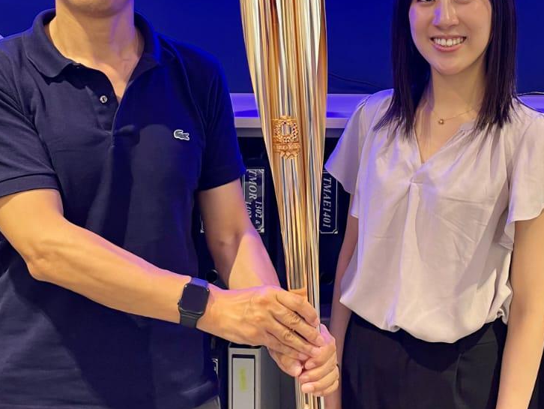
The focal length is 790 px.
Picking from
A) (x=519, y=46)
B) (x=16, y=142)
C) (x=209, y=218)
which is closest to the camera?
(x=16, y=142)

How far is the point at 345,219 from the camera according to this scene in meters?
2.16

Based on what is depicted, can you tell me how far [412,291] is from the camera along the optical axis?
155 centimetres

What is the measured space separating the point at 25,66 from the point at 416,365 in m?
0.92

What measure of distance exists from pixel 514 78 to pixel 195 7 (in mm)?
1263

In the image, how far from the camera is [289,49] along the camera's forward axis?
129cm

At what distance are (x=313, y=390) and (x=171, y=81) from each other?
1.95 feet

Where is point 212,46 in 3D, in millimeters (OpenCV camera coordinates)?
(-191, -509, 2515)

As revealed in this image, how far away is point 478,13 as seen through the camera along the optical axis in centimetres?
147

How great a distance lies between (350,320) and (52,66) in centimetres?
81

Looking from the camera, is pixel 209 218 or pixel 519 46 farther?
pixel 519 46

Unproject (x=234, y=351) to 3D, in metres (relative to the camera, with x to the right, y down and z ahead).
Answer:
(-0.09, 0.37, 2.07)

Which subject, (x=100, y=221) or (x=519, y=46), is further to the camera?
(x=519, y=46)

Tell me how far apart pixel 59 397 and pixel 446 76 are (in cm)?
93

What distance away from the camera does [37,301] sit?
53.7 inches

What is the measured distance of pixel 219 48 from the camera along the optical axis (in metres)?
2.52

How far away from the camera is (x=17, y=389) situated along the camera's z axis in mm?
1362

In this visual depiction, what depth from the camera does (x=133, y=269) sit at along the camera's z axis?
125cm

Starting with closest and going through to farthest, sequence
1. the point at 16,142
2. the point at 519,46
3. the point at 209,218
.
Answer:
the point at 16,142 < the point at 209,218 < the point at 519,46

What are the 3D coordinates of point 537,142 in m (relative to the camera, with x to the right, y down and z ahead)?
(0.51, -0.12, 1.50)

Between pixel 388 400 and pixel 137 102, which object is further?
pixel 388 400

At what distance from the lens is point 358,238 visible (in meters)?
1.70

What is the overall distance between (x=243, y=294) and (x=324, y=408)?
1.44 ft
